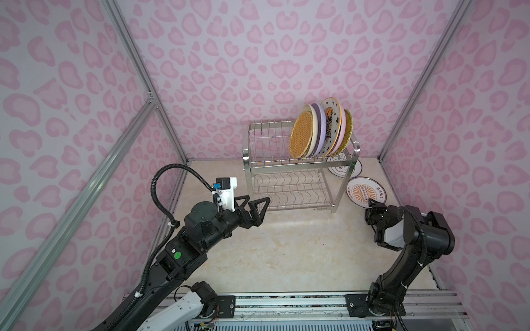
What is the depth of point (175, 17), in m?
0.745
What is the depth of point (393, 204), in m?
1.037
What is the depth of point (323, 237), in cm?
91.7
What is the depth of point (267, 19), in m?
0.758
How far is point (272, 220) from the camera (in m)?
0.972
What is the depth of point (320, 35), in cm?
79.5
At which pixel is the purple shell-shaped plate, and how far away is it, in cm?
(322, 122), 67.6 cm
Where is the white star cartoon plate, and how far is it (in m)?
(331, 106), 0.742 m
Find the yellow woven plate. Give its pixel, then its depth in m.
(349, 131), 0.700 m
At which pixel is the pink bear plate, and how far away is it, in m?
(342, 133), 0.680 m
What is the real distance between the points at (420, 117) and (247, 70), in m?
0.811
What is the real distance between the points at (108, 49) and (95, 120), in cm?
25.8
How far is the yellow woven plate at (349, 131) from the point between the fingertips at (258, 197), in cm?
38.1
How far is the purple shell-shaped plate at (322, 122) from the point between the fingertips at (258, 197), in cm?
32.0
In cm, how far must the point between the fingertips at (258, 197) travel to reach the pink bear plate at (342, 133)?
34.7
